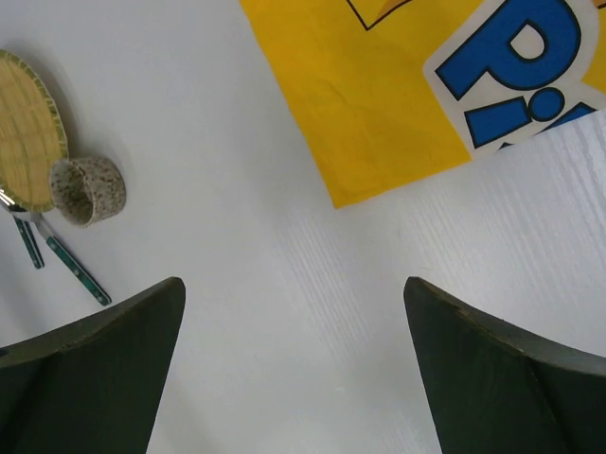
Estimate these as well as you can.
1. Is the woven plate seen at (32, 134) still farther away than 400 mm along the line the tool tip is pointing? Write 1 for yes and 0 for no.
0
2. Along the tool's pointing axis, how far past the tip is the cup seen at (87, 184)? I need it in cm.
18.2
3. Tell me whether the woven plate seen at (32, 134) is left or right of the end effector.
left
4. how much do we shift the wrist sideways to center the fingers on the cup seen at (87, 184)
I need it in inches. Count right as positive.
-8.0
